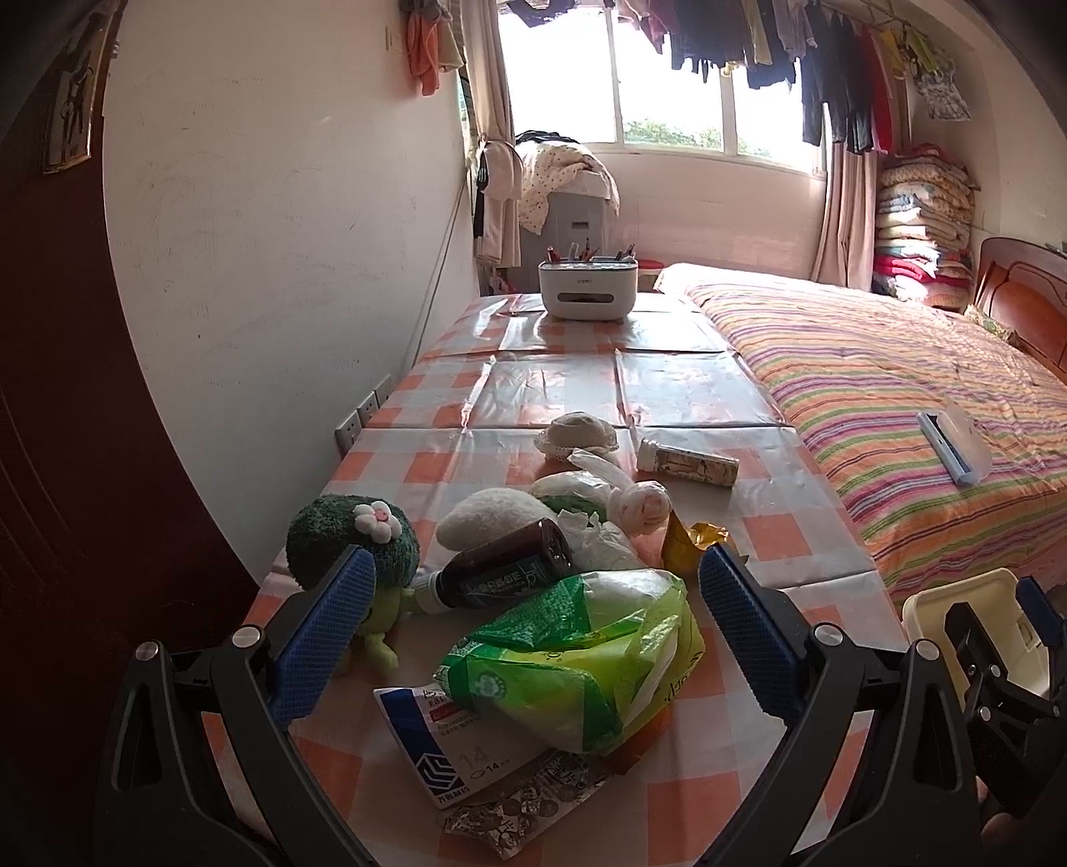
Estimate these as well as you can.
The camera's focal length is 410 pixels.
true width of the bottle located at (531, 558): 3.9 centimeters.
camera depth of the bottle located at (531, 558): 23.7 centimeters.
